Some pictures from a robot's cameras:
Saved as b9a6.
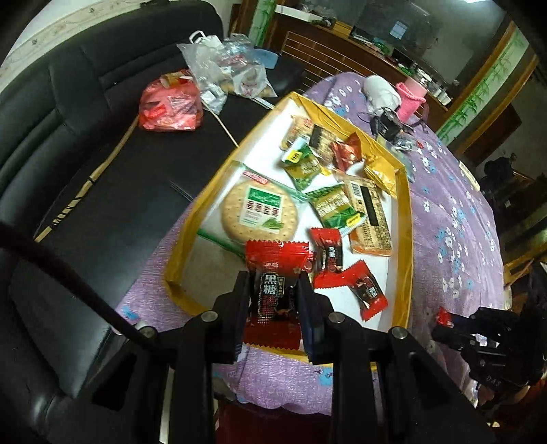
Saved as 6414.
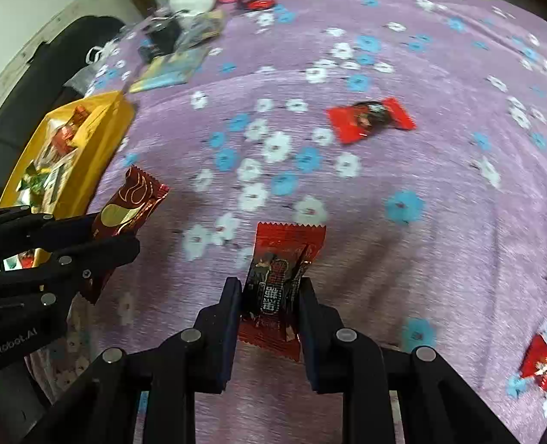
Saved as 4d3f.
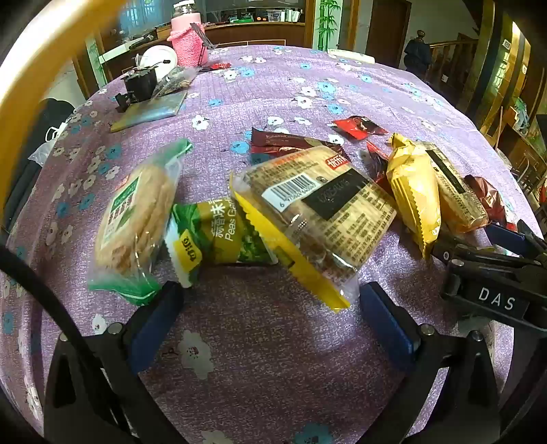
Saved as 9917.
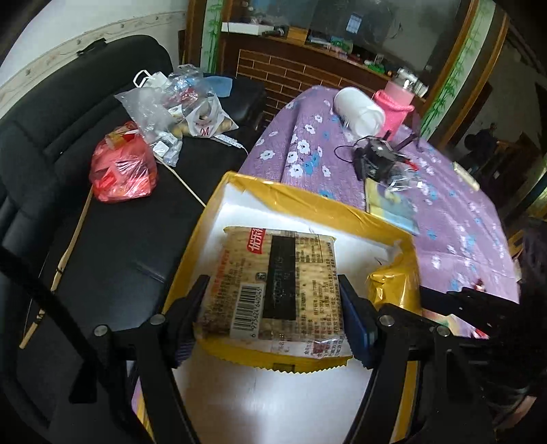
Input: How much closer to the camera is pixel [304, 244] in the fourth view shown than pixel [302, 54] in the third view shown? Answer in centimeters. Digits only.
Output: 26.3
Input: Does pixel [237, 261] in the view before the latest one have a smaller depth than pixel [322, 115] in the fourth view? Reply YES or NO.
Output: YES
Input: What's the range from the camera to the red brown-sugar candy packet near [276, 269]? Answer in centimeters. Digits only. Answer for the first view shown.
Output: 11.6
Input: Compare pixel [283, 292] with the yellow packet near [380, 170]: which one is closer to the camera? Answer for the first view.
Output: pixel [283, 292]
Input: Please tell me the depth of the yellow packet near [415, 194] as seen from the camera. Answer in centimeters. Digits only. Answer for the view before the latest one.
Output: 9.8
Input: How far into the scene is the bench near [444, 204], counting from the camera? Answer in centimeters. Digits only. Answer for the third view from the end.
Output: 15.2
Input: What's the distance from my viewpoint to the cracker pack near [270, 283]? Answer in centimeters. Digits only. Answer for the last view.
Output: 10.1
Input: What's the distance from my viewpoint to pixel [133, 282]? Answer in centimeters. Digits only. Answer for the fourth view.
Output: 45.2
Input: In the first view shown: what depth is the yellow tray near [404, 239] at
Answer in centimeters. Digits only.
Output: 23.6
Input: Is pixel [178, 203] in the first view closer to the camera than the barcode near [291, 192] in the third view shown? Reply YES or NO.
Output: NO
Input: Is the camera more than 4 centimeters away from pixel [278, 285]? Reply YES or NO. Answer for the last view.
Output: YES
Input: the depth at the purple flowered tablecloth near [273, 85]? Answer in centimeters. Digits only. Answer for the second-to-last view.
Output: 26.2
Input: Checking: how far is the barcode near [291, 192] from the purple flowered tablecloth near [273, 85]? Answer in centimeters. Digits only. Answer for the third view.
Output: 25.6
